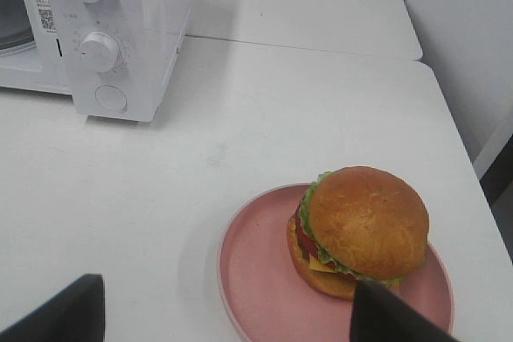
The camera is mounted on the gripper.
<question>By how much should the gripper move forward to bring its tips level with the pink plate at (277, 306)? Use inches.</question>
<answer>8.2</answer>
<question>How much left-right adjustment before the fingers are lined up with the burger at (360, 231)? Use inches.</question>
<answer>right by 3.8</answer>
<question>How much further along its pointing direction must the tool tip go to reach the level of the burger at (360, 231)? Use inches.</question>
<answer>7.3</answer>
<question>How far sideways must you move the gripper to be aligned with the pink plate at (277, 306)? Use inches.</question>
<answer>right by 1.6</answer>
